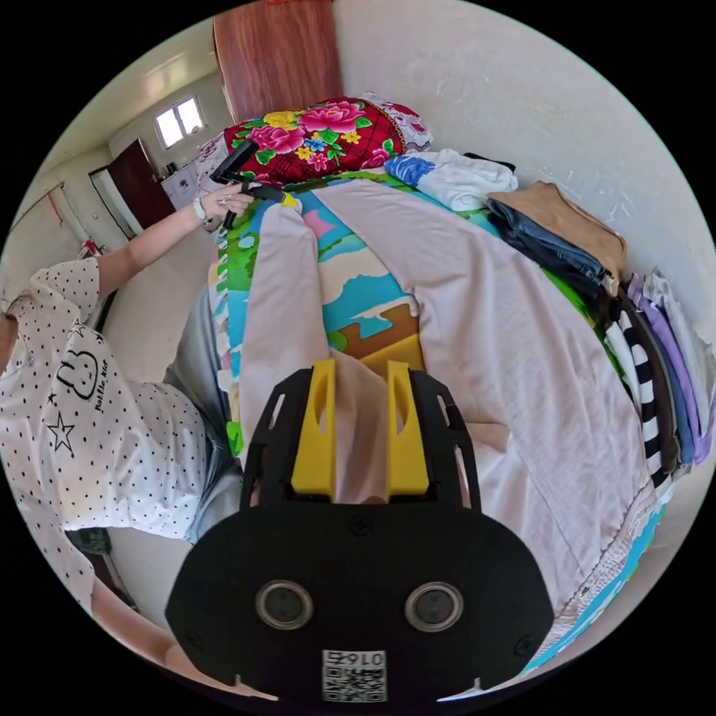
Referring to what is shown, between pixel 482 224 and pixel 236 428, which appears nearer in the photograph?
pixel 236 428

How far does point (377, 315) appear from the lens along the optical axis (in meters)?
0.238

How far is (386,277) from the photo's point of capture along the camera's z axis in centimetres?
26.8

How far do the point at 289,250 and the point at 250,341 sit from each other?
0.596 ft

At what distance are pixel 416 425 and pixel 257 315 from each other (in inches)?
9.30

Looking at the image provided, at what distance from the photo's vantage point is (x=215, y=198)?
31.8cm

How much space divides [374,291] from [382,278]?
2.8 cm

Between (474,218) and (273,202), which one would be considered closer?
(474,218)

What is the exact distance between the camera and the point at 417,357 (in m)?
0.210

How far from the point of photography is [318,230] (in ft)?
1.142

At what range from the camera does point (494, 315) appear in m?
0.225

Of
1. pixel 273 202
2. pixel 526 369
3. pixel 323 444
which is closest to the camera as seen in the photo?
pixel 323 444

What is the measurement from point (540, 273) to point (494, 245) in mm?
96

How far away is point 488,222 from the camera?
1.129ft

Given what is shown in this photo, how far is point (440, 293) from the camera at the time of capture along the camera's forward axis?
24.3 centimetres

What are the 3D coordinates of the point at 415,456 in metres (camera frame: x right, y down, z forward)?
(0.019, 0.032, 0.068)

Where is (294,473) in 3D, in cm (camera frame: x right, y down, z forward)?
(-2.2, 3.6, 6.2)

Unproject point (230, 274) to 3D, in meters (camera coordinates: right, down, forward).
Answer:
(-0.240, -0.163, 0.322)

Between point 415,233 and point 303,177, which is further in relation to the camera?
point 303,177

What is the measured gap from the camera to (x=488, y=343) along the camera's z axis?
20.6 centimetres

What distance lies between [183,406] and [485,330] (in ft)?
1.631

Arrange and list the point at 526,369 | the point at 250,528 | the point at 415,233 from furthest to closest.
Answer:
the point at 415,233 > the point at 526,369 > the point at 250,528

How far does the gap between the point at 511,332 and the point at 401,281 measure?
0.500 feet
